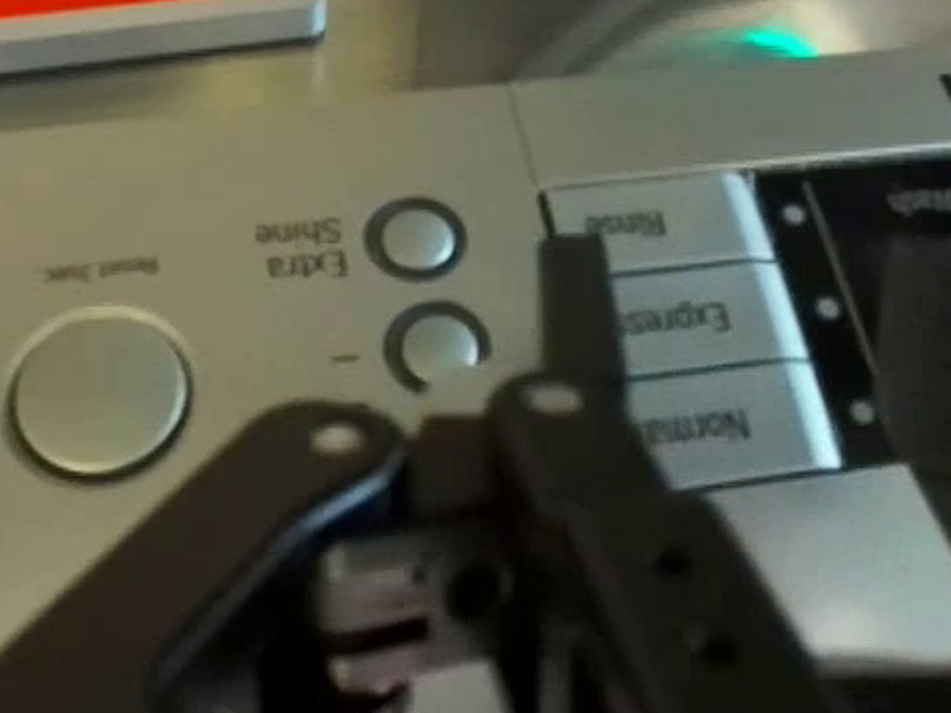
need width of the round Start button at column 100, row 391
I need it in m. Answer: 0.020 m
